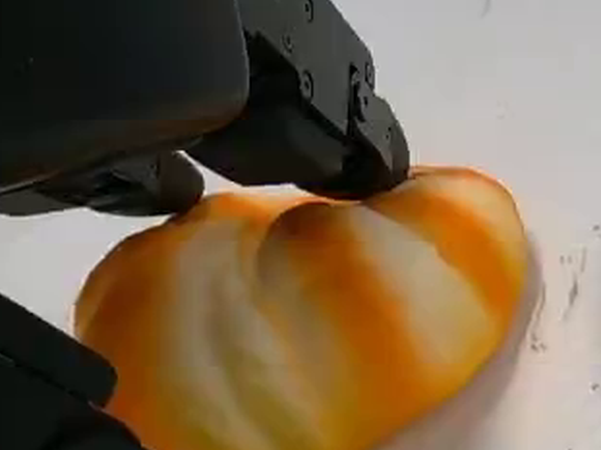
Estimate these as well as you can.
The range from the camera to pixel (478, 300) is 15.2 cm.
The range from the camera to pixel (381, 170) is 15.5 cm.
The range from the camera to pixel (211, 221) is 15.8 cm.
